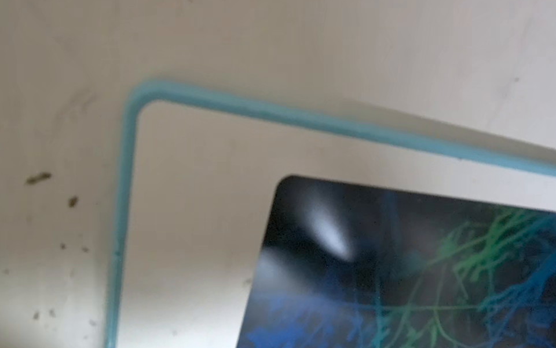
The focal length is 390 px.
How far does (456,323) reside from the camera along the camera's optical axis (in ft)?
0.39

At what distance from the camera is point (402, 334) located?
0.11 meters

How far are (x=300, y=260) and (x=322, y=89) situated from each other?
1.48 inches

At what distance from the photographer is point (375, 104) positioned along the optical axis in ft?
0.28

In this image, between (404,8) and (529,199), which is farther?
(529,199)

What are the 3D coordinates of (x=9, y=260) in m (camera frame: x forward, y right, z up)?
(0.074, -0.051, -0.016)

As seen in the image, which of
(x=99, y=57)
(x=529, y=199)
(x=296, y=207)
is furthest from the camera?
(x=529, y=199)

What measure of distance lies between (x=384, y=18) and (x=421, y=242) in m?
0.05

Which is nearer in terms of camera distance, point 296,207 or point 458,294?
point 296,207

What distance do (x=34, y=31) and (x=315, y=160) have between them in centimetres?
5.4

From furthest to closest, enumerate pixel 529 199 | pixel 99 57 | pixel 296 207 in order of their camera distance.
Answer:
pixel 529 199, pixel 296 207, pixel 99 57

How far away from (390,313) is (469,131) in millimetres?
51

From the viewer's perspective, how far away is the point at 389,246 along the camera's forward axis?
0.10 m

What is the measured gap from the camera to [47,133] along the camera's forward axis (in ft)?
0.23

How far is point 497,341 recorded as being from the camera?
0.427 feet

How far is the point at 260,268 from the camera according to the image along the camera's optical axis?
0.297 feet

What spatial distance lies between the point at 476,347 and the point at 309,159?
9.6 centimetres

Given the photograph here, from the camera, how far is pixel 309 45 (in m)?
0.08

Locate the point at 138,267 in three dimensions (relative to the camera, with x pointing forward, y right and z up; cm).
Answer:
(8.2, -2.9, -1.9)

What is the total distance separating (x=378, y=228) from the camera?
0.10 meters

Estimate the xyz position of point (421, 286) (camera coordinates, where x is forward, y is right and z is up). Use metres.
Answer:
(0.109, 0.041, -0.030)
